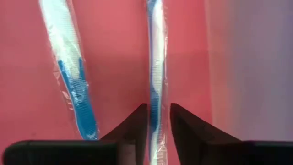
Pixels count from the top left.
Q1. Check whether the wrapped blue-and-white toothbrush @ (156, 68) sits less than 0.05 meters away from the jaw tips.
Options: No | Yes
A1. Yes

